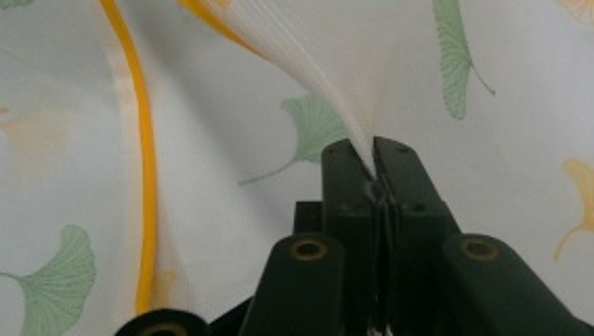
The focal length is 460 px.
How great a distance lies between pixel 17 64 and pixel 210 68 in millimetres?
110

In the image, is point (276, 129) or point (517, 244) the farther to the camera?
point (276, 129)

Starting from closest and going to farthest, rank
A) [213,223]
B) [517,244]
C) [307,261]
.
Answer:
[307,261], [517,244], [213,223]

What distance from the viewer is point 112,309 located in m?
0.200

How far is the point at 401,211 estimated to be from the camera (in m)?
0.078

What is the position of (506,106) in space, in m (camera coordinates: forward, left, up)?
(0.212, -0.101, 0.030)

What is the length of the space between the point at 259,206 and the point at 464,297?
0.153 metres

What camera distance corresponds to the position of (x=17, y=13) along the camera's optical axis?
0.229 meters

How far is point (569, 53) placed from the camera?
218 millimetres

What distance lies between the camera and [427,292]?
7.8 centimetres

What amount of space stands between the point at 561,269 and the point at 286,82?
151 millimetres

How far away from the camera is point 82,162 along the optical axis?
0.756 feet

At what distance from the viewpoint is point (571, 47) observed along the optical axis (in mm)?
219

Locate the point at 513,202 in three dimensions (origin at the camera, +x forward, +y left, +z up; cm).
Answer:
(19.5, -9.5, -1.5)

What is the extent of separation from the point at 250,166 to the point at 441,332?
15.3 cm

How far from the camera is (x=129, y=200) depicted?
220 mm

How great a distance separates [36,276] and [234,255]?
0.290ft

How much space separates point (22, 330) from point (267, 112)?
0.142 meters

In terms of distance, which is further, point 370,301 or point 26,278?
point 26,278

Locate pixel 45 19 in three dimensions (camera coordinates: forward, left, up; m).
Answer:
(0.239, 0.129, 0.076)

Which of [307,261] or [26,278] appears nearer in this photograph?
[307,261]

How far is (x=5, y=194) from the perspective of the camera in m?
0.230

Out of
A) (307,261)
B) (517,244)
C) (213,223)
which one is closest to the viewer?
(307,261)
